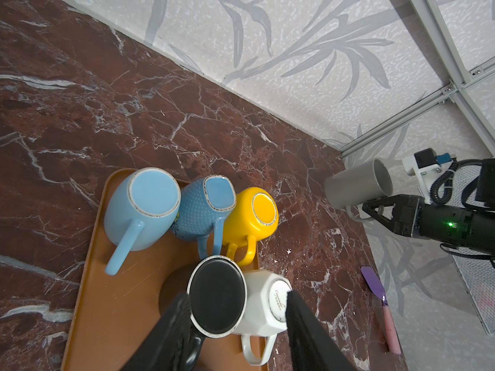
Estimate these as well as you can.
Would shifting the gripper to the left, as the camera sees it, shrink its sideways misalignment with the light-blue mug located at (143,205)? Answer: yes
If something is placed just right of the white mug located at (263,321) in the picture, is it on the side of the white mug located at (263,321) that faces the light-blue mug located at (143,205)? Answer: no
Scrolling through this picture from its upper end, which of the light-blue mug located at (143,205) or the white mug located at (263,321) do you come across first? Answer: the light-blue mug
